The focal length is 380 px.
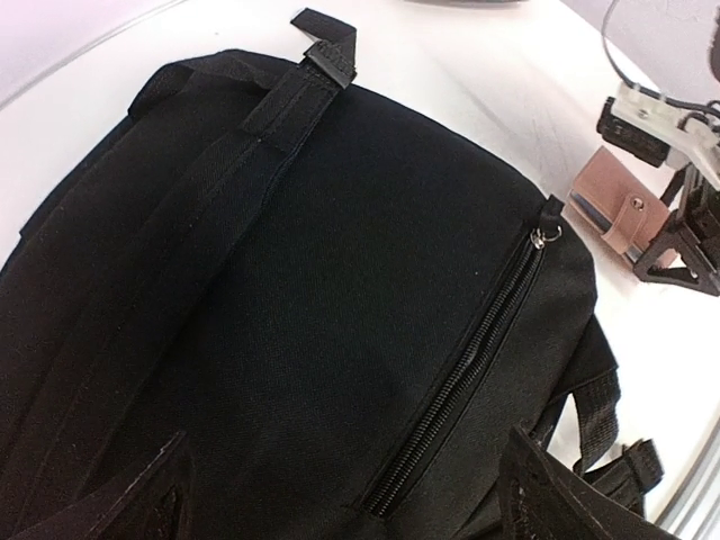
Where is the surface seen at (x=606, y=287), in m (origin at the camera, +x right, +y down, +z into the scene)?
(0.170, 0.004, 0.234)

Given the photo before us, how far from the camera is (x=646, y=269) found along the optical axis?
8.31 inches

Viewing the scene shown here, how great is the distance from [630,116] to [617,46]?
0.34m

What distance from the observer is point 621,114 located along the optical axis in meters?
0.16

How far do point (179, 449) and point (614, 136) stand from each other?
24.4 cm

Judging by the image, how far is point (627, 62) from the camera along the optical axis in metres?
0.33

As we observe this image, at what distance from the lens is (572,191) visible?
8.96 inches

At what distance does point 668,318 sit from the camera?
223mm

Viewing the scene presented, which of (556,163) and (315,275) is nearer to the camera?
(315,275)

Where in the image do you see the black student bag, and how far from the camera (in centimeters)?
(281, 281), 17.8 centimeters

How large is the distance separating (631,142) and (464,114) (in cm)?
15.5

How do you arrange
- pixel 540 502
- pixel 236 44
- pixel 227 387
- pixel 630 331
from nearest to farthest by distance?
pixel 540 502, pixel 227 387, pixel 630 331, pixel 236 44

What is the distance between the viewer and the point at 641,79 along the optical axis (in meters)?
0.32

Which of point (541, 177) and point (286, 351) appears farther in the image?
point (541, 177)

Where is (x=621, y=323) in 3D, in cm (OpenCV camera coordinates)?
(17.7, 3.0, 22.5)

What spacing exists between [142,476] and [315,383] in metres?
0.10

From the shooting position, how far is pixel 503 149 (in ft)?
0.91

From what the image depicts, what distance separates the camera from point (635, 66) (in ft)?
1.09
